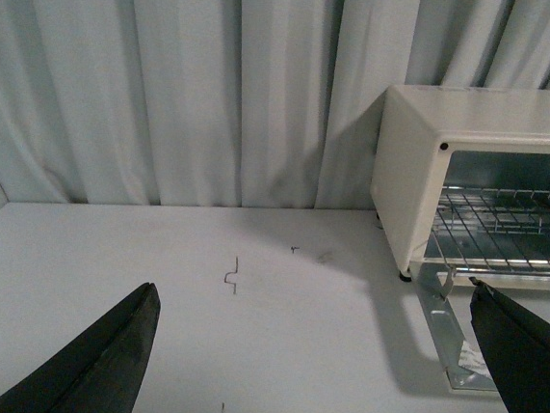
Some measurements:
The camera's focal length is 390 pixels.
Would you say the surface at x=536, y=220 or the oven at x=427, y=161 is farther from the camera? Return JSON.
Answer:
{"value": "surface at x=536, y=220"}
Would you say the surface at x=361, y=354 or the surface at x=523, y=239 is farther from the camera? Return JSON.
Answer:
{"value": "surface at x=523, y=239"}
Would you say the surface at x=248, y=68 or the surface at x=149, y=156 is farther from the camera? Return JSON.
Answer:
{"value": "surface at x=149, y=156"}
